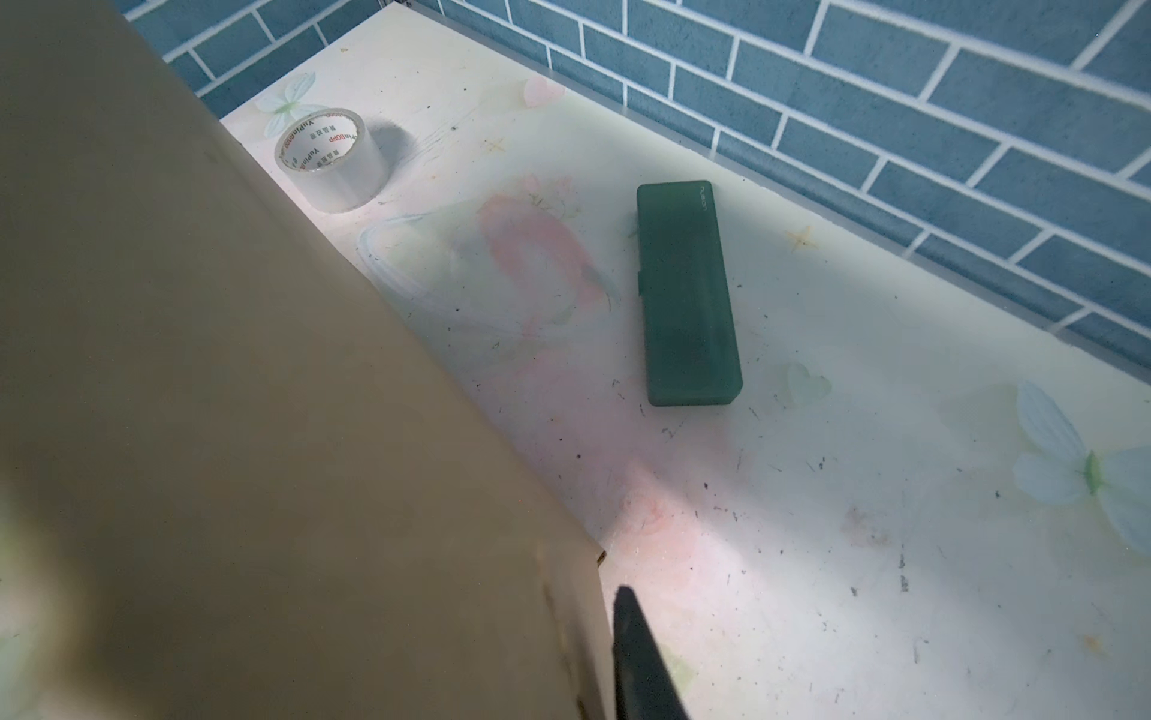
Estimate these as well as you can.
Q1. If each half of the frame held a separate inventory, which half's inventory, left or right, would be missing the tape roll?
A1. Right

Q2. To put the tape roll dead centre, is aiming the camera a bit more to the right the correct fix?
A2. No

